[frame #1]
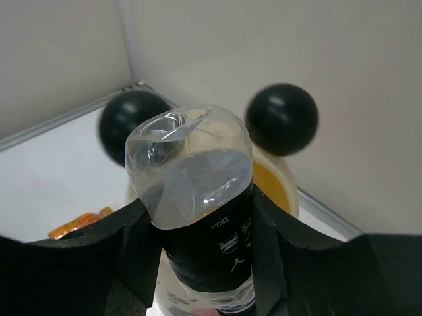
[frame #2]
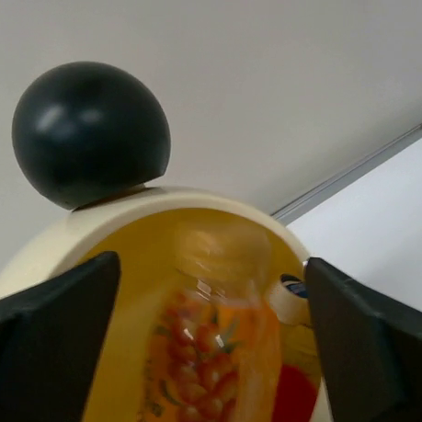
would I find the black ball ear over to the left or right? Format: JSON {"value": "left"}
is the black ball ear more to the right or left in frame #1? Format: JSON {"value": "right"}
